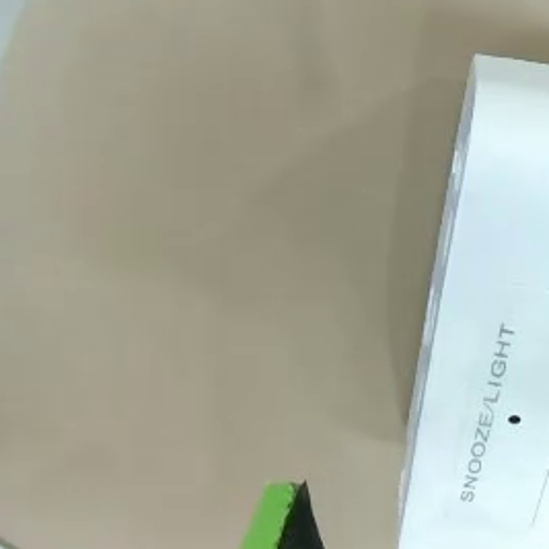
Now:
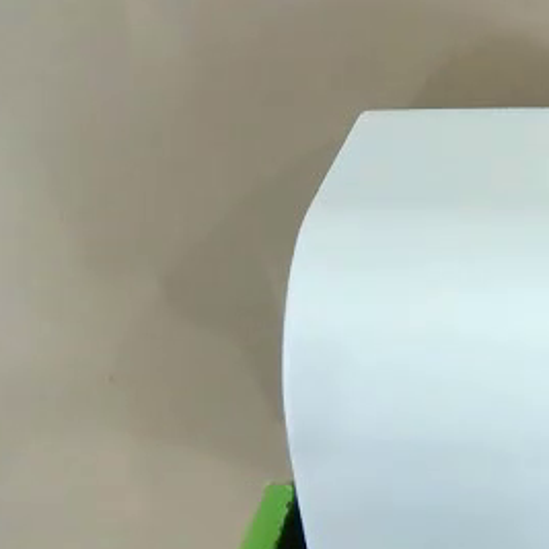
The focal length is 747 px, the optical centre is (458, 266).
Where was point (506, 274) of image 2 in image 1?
out of view
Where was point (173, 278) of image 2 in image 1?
[296, 162]
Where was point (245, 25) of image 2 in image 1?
out of view
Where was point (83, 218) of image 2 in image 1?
[237, 107]
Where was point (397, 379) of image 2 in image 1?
[526, 162]
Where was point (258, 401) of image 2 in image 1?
[333, 269]
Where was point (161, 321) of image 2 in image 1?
[276, 195]
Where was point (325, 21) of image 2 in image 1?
[447, 0]
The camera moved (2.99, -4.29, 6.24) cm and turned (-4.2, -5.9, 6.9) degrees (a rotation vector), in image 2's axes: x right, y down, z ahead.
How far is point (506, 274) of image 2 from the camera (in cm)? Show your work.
Match in image 1: out of view, so can't triangulate
Estimated depth ~ 7.4 cm
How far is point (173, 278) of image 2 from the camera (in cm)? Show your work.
Match in image 1: (296, 162)
Lens distortion: too large to triangulate
Estimated depth ~ 14.7 cm
